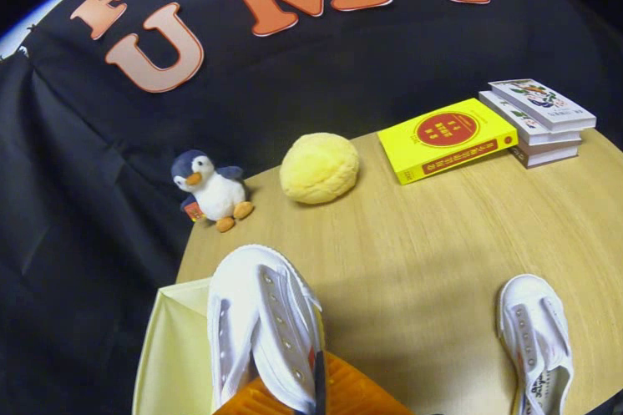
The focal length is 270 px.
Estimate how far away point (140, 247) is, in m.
0.912
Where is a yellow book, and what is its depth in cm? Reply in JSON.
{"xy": [458, 133], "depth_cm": 43.4}
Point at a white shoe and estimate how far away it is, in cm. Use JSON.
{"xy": [532, 325], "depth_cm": 21.7}
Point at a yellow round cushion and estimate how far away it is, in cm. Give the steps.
Position in the image: (321, 164)
Opposite edges: (280, 168), (358, 168)
Span in pixels = 358 − 280 = 78 px
True span ≈ 15.1 cm
Depth = focal length × true span / span in pixels = 270 × 15.1 / 78 = 52.3 cm
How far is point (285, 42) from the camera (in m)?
0.483
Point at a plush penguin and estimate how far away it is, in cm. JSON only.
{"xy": [217, 189], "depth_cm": 58.9}
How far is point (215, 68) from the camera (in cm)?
54.7
